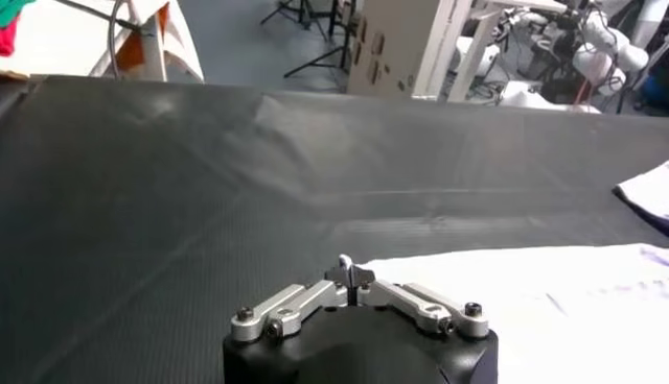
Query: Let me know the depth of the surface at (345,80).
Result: Roughly 230 centimeters.
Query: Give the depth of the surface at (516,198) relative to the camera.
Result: Roughly 32 centimeters.
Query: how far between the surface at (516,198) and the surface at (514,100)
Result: Roughly 199 centimeters.
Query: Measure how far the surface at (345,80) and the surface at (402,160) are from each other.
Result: Roughly 210 centimeters.
